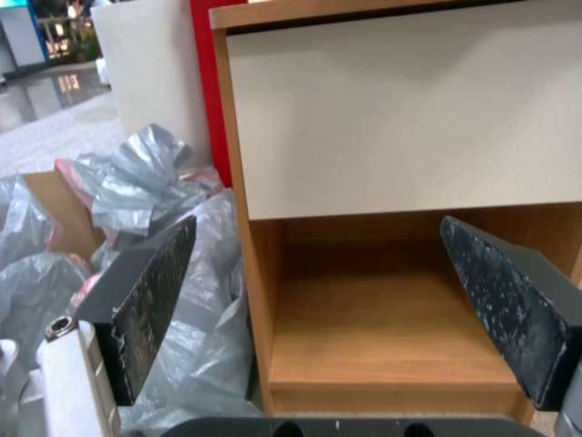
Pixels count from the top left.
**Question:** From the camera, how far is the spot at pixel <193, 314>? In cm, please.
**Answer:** roughly 41.4 cm

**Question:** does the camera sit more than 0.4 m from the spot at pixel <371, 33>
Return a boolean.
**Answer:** false

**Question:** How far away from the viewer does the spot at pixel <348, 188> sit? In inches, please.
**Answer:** roughly 12.4 in

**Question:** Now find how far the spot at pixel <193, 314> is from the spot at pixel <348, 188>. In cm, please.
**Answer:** roughly 25.3 cm

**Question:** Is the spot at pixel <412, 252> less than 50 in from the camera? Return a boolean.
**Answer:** true

